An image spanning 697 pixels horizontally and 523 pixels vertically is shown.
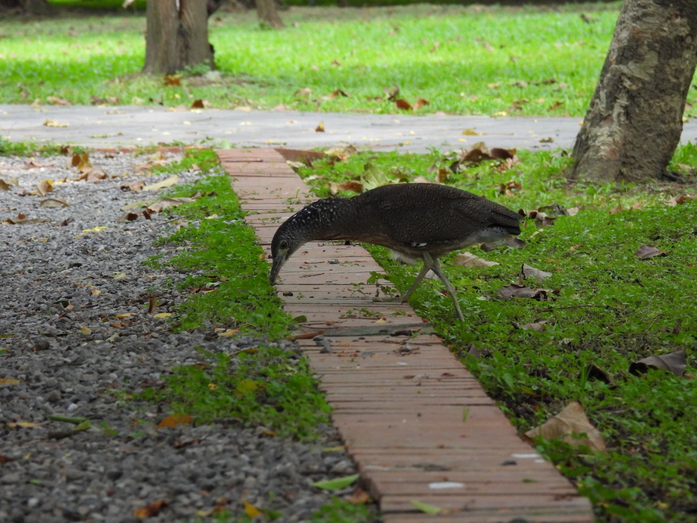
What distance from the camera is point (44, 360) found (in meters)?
8.08

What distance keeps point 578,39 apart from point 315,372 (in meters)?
29.4

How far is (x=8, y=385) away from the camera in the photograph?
756 centimetres

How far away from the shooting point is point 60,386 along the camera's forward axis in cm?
749

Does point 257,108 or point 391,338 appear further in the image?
point 257,108

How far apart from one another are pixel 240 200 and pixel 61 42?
28.4m

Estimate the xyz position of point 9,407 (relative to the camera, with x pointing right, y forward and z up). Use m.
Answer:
(-1.38, 7.16, -0.59)

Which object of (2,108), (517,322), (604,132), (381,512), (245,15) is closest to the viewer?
(381,512)

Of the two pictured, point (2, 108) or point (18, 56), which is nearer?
point (2, 108)

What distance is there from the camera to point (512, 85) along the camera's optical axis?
27016 millimetres

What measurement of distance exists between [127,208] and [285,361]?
22.3ft

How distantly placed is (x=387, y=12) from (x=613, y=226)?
3946 centimetres

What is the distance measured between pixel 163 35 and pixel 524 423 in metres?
20.2

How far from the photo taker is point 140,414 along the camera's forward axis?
6949mm

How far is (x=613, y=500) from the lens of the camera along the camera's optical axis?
5816 millimetres

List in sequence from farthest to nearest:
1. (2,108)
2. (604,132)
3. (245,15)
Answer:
(245,15)
(2,108)
(604,132)

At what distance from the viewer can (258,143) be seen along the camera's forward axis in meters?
19.7

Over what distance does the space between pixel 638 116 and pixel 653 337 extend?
6342mm

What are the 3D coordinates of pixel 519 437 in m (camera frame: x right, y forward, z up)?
(0.62, 6.37, -0.64)

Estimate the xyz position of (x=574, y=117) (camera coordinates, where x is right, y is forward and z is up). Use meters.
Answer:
(2.97, 23.16, 1.89)

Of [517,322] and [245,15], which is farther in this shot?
[245,15]

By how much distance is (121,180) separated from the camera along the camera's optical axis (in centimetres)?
1675

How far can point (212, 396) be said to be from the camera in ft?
23.2
